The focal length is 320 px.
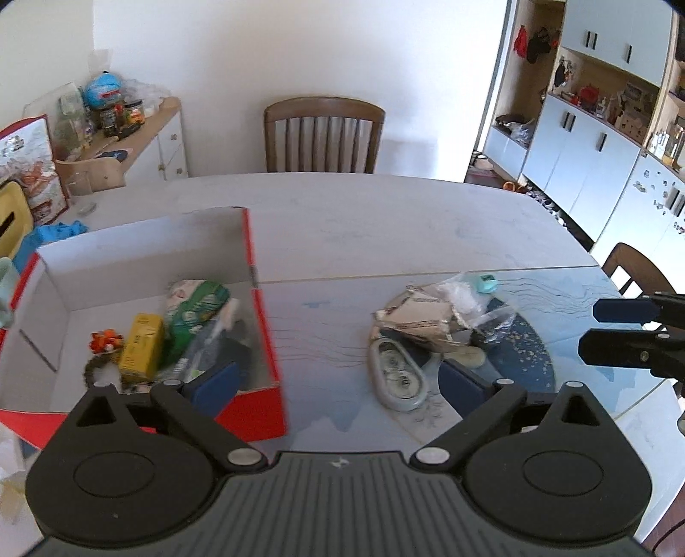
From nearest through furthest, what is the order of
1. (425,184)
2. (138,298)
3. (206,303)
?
1. (206,303)
2. (138,298)
3. (425,184)

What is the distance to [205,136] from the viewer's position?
109.7 cm

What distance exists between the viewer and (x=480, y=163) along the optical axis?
2.76m

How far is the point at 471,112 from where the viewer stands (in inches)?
48.33

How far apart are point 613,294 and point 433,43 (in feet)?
3.69

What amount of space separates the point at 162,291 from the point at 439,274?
1.244ft

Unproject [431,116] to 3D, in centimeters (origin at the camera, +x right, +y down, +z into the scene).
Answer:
(40.7, -73.8, 122.9)

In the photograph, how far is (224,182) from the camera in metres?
0.58

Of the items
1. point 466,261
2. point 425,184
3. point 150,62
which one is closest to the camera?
point 466,261

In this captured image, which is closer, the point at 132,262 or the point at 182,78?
the point at 132,262

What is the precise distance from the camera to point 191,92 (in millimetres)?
953

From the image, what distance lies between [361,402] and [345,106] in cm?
108.4

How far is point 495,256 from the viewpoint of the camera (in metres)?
0.50

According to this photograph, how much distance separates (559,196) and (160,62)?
2.70 metres

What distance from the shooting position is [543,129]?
2030 millimetres

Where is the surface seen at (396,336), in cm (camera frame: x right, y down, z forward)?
(6.6, 5.9, 36.2)

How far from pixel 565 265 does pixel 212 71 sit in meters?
1.24

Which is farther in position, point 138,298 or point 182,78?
point 182,78

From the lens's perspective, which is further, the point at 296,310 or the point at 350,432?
the point at 296,310

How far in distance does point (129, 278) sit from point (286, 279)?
8.06 inches

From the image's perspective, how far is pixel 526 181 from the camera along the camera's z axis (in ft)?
7.94

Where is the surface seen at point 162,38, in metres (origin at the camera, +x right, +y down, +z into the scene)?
(-0.635, -0.885, 0.762)

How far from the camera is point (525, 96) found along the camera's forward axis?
95.95 inches
